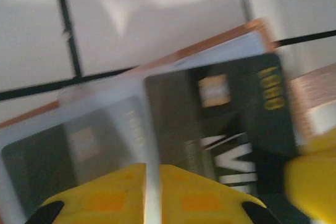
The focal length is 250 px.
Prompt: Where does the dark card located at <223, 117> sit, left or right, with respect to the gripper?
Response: Right.

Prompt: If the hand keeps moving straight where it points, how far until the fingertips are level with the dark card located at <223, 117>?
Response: About 1.3 centimeters.

